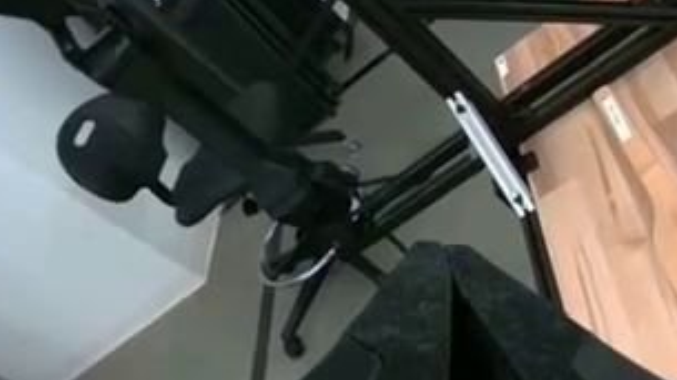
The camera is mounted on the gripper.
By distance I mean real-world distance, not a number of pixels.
Straight-line distance, the spot at pixel x=649, y=161 to the spot at pixel x=69, y=83: 2.61 m.
Weighing the spot at pixel x=69, y=83 against the spot at pixel x=336, y=38 for camera distance, the nearer is the spot at pixel x=69, y=83.
The estimated distance from the spot at pixel x=138, y=247 to the spot at pixel x=336, y=38 is 1.33 m.
Of the spot at pixel x=649, y=161 and the spot at pixel x=129, y=134, the one farther from the camera is the spot at pixel x=129, y=134.
From the look of it, the spot at pixel x=407, y=316 is 0.08 m from the camera.
The spot at pixel x=129, y=134 and the spot at pixel x=407, y=316 sit about 2.21 m from each other.
In this photo, of the spot at pixel x=138, y=247 and the spot at pixel x=647, y=314, the more distant one is the spot at pixel x=138, y=247.
